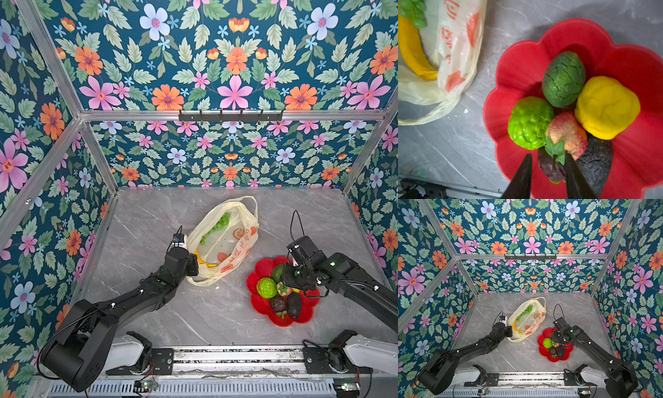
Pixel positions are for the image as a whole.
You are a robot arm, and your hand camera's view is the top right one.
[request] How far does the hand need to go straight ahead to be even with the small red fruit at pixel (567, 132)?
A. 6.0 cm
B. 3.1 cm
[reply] B.
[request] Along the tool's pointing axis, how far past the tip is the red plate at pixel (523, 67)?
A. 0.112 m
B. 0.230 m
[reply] A.
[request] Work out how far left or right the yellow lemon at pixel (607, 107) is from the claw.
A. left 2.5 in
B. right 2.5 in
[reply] B.
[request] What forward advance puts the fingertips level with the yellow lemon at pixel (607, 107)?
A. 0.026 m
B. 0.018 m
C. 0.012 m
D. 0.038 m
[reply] D.
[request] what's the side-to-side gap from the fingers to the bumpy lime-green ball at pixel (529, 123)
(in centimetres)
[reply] Left 2.0 cm.
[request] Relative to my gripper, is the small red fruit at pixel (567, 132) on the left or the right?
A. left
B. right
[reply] B.
